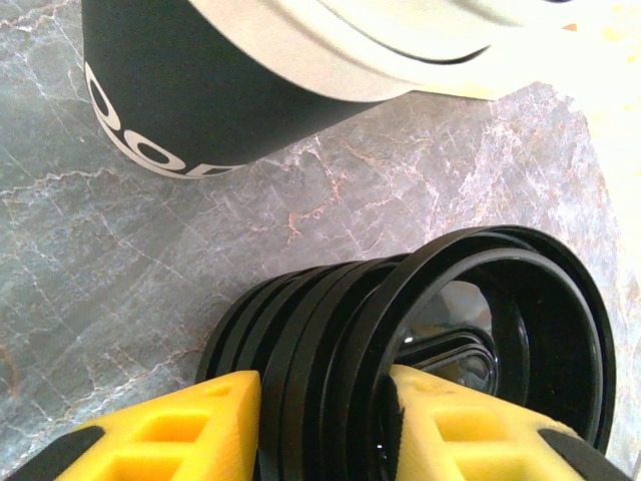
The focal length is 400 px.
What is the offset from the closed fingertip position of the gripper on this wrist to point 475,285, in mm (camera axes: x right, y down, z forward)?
(47, -22, 25)

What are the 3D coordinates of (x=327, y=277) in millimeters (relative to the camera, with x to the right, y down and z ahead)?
(3, 10, 109)

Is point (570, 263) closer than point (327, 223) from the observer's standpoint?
Yes

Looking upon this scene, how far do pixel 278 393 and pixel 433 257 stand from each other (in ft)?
0.152

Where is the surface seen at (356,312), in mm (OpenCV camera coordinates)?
(9, 16, 92)

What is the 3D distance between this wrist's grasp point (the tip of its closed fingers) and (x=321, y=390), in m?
0.011

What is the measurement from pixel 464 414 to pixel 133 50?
0.314ft

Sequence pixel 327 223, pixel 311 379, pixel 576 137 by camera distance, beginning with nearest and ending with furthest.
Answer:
1. pixel 311 379
2. pixel 327 223
3. pixel 576 137

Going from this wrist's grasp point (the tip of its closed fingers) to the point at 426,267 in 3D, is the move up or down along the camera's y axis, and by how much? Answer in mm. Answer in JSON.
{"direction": "up", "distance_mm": 29}

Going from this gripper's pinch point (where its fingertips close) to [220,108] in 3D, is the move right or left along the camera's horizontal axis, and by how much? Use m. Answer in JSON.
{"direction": "left", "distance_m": 0.021}

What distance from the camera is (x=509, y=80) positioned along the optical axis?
28.2cm

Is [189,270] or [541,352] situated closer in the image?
[541,352]

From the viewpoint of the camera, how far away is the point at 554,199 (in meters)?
0.325

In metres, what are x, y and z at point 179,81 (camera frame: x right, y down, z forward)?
(-0.028, -0.032, 0.080)

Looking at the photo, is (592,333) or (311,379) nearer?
(311,379)

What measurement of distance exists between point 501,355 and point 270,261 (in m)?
0.092

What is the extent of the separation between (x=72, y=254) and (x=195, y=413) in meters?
0.082

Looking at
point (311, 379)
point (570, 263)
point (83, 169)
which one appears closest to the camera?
point (311, 379)

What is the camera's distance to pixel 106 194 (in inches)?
5.23

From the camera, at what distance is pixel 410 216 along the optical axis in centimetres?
21.9

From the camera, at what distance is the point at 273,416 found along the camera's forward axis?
8.6 centimetres

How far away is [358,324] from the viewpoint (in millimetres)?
84

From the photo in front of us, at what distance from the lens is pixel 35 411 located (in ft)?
0.373

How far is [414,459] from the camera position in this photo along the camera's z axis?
0.063m

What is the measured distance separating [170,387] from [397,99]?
7.40 inches

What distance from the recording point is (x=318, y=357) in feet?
0.278

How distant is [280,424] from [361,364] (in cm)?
2.2
